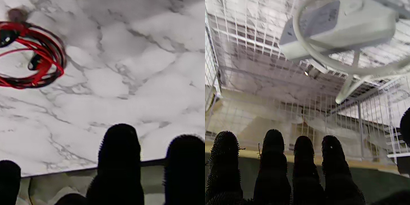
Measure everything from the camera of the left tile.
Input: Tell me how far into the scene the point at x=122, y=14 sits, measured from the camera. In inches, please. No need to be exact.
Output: 8 in or so.
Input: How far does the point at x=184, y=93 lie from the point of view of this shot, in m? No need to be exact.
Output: Somewhere near 0.30 m.
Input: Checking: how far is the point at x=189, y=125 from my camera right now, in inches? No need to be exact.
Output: It's about 14 in away.
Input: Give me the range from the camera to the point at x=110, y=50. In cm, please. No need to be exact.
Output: It's about 24 cm away.
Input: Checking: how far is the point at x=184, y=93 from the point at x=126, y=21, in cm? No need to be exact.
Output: Roughly 11 cm in a straight line.
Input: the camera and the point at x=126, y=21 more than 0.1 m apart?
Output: yes
